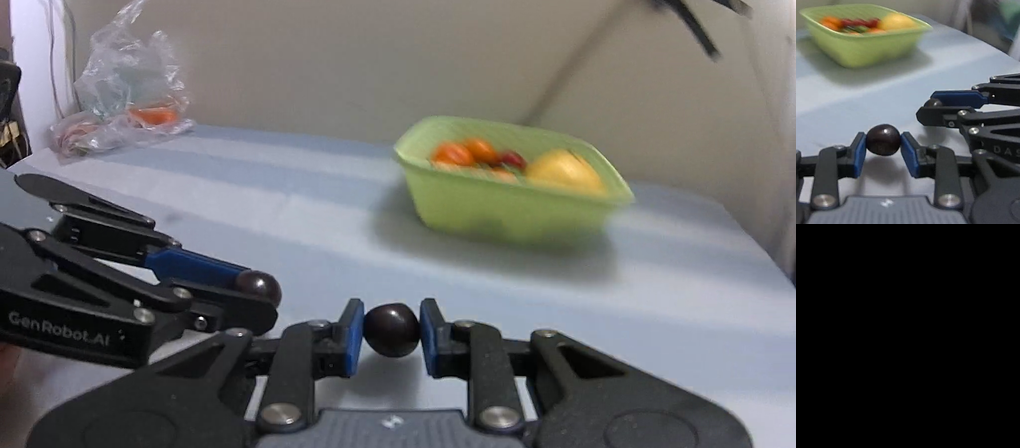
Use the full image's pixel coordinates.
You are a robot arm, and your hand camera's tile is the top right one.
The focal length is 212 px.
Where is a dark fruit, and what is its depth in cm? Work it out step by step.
Location: (884, 140)
Endpoints: (883, 123), (883, 156)
Apparent span = 156 - 123 = 33 px
True span ≈ 2.2 cm
Depth = focal length * true span / apparent span = 212 * 2.2 / 33 = 14.1 cm
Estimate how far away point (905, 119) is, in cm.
21.3
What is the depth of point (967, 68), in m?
0.342
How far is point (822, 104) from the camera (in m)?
0.210
